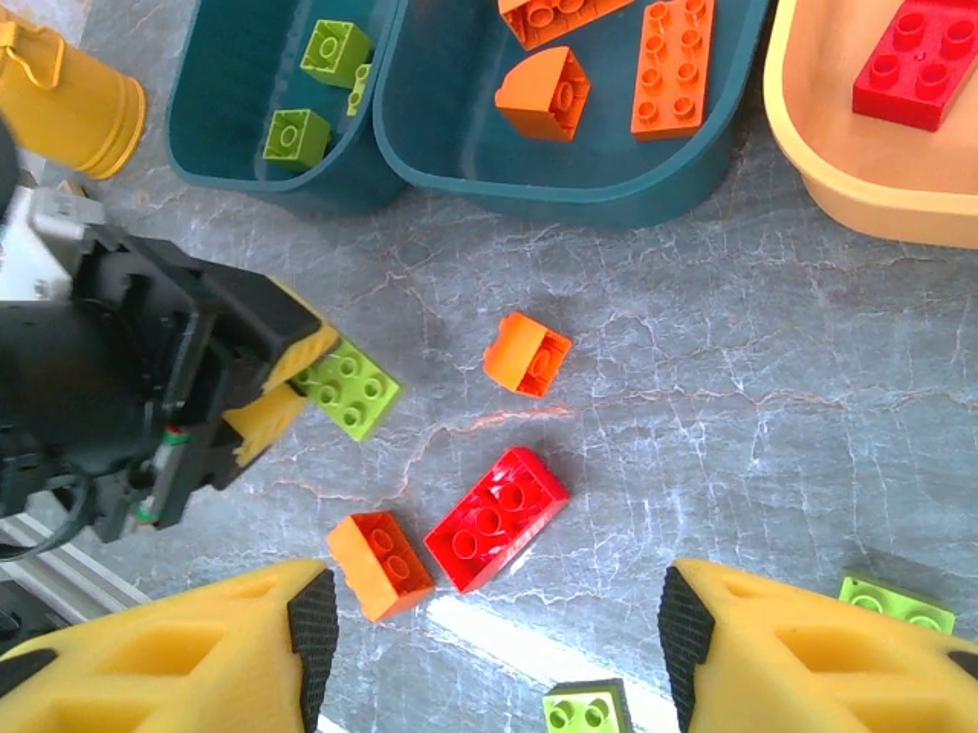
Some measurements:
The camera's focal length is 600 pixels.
The orange lego at (674, 54) lies ahead of the gripper tips, along the gripper axis, by 0.236 m.
To aim directly at the orange tray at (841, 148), the end effector must shift, in its own camera frame, up.
The left/right gap between the gripper fingers and the orange tray measures 0.139 m to the right.
The TCP must translate sideways to align with the orange brick at (388, 579), by 0.050 m to the left.
Along the tool axis, the orange brick at (388, 579) sits beyond the tool tip by 0.136 m.
Lining up the fingers on the square green brick at (897, 603) means moving them 0.133 m to the right and 0.085 m down.
The along-axis distance from the fingertips to the square green brick at (897, 603) works out to 0.072 m.
The along-axis distance from the fingertips to the orange tray works out to 0.183 m.
